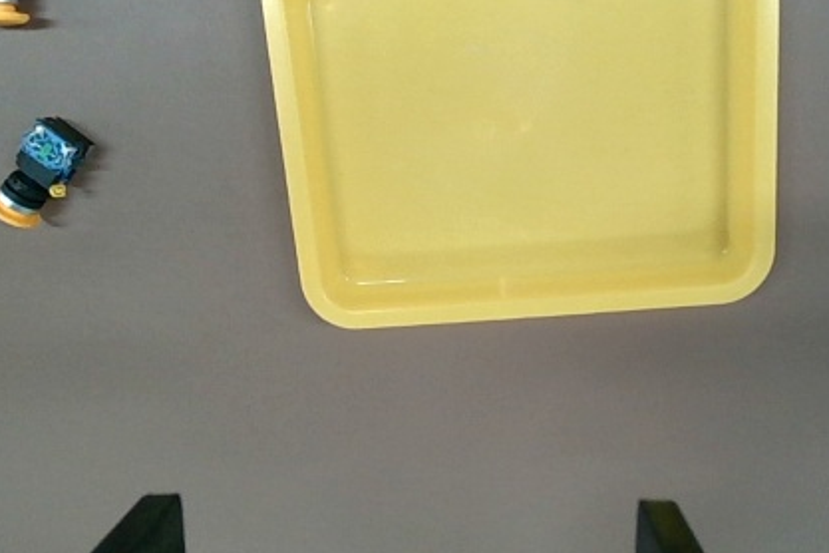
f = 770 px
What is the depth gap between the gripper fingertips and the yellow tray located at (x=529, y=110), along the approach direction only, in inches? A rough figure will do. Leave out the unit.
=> 15
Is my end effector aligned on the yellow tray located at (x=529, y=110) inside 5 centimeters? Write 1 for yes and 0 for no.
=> 0
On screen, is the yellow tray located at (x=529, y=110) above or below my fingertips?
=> above
